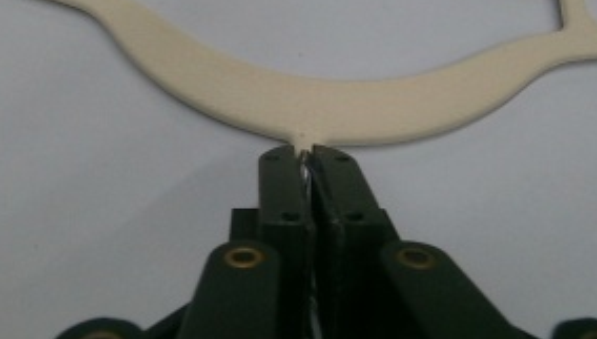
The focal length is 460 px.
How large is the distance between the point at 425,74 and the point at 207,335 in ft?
0.324

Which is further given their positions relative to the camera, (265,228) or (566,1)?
(566,1)

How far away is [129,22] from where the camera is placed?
0.413ft

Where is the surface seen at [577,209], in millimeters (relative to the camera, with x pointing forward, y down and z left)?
(119, 10, -68)

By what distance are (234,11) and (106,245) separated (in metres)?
0.077

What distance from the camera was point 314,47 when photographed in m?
0.132

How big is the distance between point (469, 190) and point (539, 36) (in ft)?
0.174

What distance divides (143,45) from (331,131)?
6.0 cm

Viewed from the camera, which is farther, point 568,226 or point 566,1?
point 566,1

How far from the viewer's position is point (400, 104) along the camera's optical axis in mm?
119

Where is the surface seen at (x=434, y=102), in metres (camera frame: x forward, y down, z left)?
(0.124, -0.018, -0.036)

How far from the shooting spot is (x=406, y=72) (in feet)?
0.429

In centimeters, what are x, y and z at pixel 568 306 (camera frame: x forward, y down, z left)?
(10.9, 3.1, -6.1)

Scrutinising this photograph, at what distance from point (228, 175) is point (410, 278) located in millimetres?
60

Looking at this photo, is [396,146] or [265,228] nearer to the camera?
[265,228]

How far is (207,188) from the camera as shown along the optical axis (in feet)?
0.368

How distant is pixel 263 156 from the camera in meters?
0.092

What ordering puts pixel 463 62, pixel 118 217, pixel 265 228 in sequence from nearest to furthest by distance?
1. pixel 265 228
2. pixel 118 217
3. pixel 463 62

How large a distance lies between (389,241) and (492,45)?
0.292ft

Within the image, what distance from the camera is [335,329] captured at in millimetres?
77

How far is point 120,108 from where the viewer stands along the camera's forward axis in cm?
11.9

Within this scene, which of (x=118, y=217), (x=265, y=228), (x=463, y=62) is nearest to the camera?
(x=265, y=228)

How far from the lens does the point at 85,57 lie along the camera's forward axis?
12.4 cm
